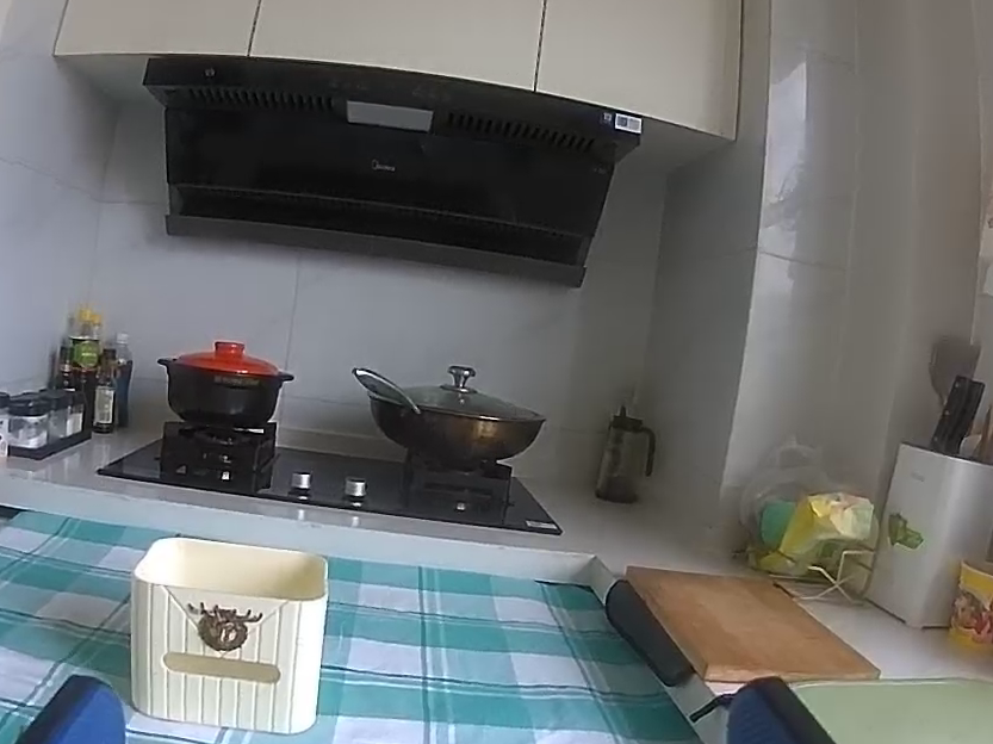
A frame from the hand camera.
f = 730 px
(1) If you covered the left half of this photo with your hand, would most of the red-lidded pot at (227,388) still be visible?
Solution: no
(2) Of the right or left border of the picture, which does the red-lidded pot at (227,388) sit away from?
Solution: right
(3) In photo terms, if a rope tied to the cream utensil holder at (227,625) is pulled rightwards, does the cream utensil holder at (227,625) move away from the centre or toward the centre?
Solution: toward the centre
